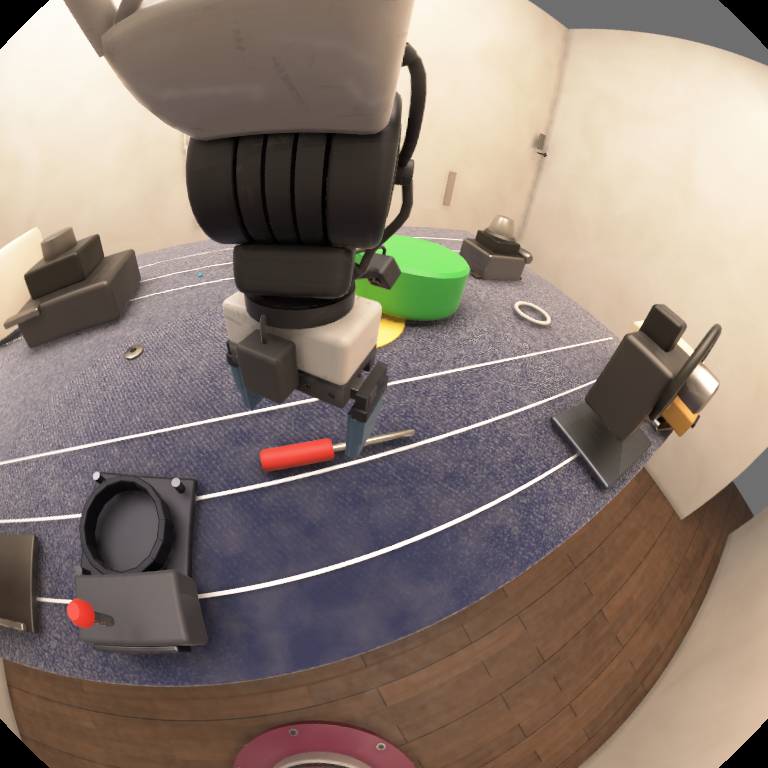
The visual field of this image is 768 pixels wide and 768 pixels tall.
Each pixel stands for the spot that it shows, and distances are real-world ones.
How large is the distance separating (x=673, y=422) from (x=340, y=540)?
69.0 cm

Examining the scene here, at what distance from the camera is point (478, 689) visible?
23.97 inches

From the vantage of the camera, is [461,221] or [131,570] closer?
[131,570]

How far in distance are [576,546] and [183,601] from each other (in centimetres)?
140.3

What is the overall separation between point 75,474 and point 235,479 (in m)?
0.28

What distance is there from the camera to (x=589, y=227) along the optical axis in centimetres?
142.0

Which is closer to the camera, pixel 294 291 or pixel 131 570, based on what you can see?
pixel 294 291

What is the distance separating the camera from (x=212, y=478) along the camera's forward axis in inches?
13.08

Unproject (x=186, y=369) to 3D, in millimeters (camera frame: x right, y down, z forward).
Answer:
(-344, -25, 458)

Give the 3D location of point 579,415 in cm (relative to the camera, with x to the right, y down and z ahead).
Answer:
(35.3, 5.7, 47.6)

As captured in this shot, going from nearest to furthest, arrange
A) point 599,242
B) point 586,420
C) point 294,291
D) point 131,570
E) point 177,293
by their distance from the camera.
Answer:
point 294,291 → point 131,570 → point 586,420 → point 177,293 → point 599,242

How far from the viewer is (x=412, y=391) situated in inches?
19.36

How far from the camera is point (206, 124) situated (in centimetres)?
6.5

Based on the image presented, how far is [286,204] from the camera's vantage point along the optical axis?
0.11 meters

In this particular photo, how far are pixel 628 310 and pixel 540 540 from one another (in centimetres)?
169.5

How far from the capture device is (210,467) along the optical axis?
342 mm

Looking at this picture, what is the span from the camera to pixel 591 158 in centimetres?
120.4

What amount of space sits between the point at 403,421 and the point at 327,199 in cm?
36.5

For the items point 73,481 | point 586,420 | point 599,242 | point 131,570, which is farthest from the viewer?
point 599,242

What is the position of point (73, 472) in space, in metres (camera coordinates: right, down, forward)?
(-0.461, 0.131, 0.274)

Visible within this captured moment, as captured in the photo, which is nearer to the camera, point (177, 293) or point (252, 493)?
point (252, 493)

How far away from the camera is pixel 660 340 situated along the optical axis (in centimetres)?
31.9

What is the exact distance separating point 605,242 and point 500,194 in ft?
2.47
